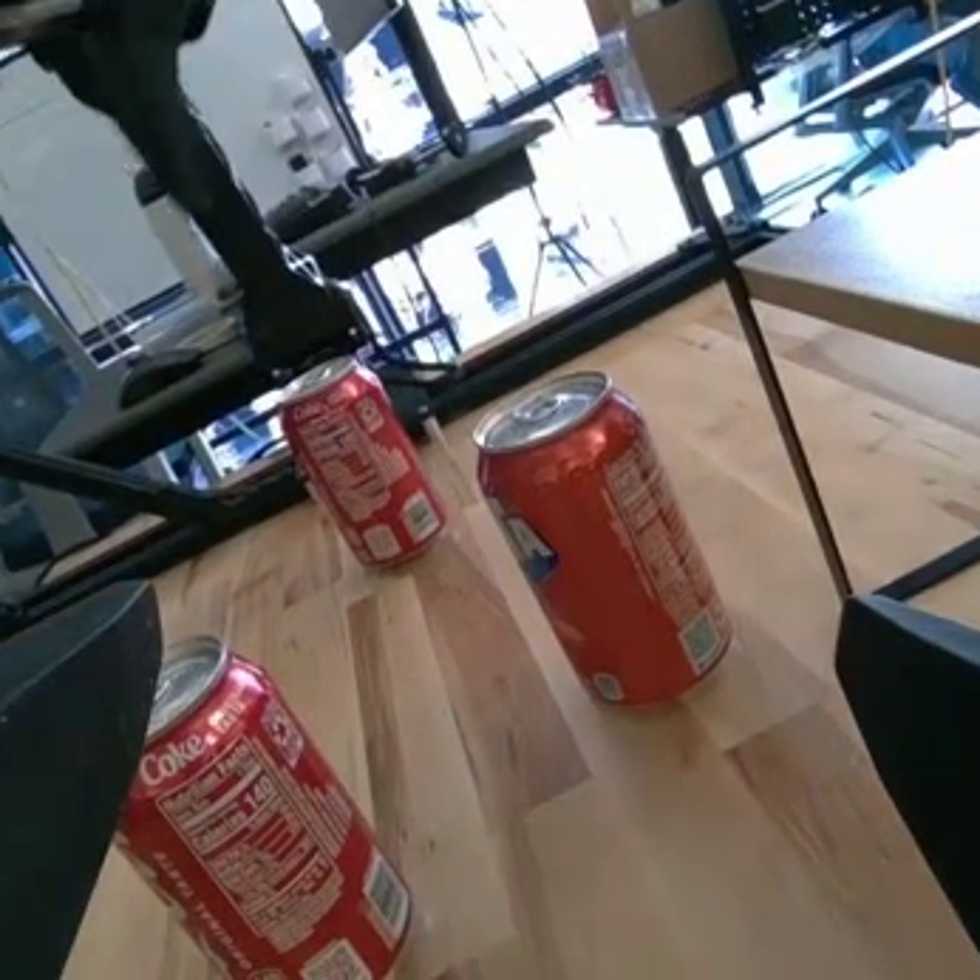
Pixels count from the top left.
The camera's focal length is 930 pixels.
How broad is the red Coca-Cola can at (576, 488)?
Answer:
about 6.1 centimetres
